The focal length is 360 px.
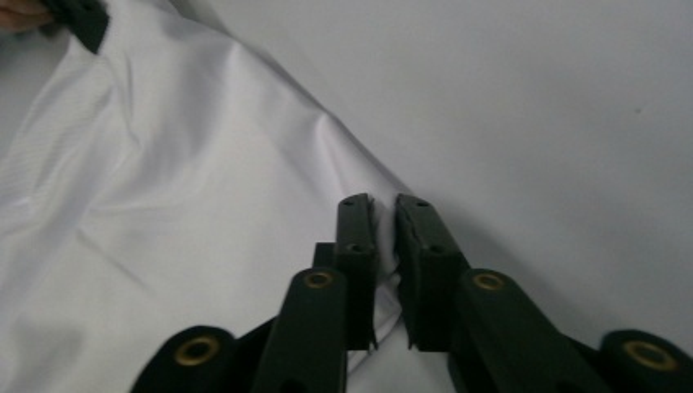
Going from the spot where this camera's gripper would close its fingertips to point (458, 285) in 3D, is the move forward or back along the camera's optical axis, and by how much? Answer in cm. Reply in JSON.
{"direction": "back", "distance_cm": 4.8}

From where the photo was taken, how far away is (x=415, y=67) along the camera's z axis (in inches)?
5.19

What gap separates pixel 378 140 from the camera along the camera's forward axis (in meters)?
0.13

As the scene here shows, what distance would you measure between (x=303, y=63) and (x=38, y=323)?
0.14m

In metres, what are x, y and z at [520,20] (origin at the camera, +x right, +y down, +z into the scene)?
(0.061, -0.061, 0.123)

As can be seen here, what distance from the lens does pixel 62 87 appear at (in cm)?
18.2

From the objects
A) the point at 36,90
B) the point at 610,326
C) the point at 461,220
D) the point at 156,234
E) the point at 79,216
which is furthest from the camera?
the point at 36,90

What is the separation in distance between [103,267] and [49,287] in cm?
3.2

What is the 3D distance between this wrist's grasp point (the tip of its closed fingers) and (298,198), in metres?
0.02

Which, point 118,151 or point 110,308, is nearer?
point 110,308

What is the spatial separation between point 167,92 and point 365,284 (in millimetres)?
121

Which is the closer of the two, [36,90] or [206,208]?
[206,208]

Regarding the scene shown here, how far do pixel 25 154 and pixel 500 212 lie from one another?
0.724 ft

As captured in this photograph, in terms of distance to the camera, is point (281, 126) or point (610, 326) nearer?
point (610, 326)

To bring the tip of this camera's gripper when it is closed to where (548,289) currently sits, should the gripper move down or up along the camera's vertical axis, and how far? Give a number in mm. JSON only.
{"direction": "down", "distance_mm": 18}

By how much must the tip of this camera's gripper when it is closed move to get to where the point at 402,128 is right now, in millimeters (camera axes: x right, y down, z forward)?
(11, -30, 13)

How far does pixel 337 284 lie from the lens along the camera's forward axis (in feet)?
0.21

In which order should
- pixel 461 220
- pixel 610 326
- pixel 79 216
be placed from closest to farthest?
pixel 610 326 < pixel 461 220 < pixel 79 216

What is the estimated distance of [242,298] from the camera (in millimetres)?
102

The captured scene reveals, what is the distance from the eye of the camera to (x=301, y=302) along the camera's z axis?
60 millimetres

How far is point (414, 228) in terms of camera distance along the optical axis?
8.0 cm

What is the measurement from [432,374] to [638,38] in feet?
0.38

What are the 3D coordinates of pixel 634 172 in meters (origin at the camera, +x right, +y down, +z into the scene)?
(0.078, -0.006, 0.095)

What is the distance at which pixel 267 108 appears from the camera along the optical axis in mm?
129

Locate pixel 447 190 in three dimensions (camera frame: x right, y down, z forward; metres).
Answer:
(0.032, -0.002, 0.111)

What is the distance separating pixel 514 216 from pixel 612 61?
0.06 meters

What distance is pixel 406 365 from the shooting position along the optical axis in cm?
9.9
